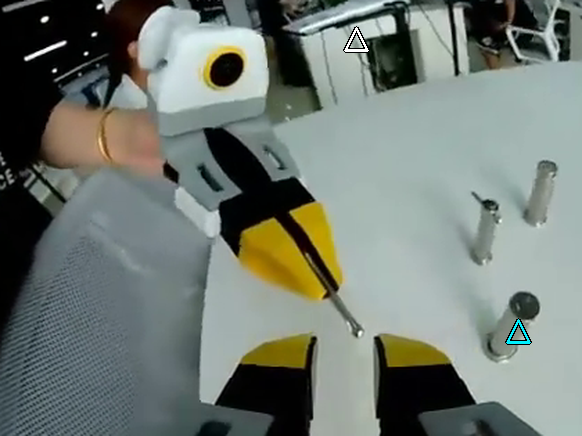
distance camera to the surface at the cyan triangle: 0.12 meters
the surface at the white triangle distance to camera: 1.61 meters
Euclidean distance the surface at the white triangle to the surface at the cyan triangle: 1.95 meters
